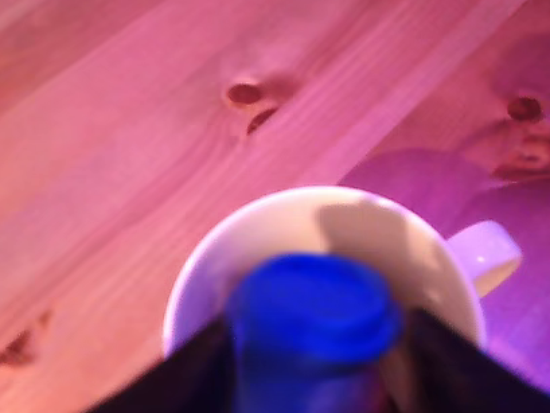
The distance between the lens and the point at (379, 127) is eleven inches.
The distance between the lens and the point at (206, 265) is seven inches.
The distance between the lens and the point at (207, 18) is twelve inches.
The distance between the lens and the point at (18, 206) is eleven inches.
The distance between the lens and the point at (82, 382) is nine inches.
The distance between the lens and the point at (498, 271) is seven inches.
The camera sees the point at (124, 143) at a depth of eleven inches.
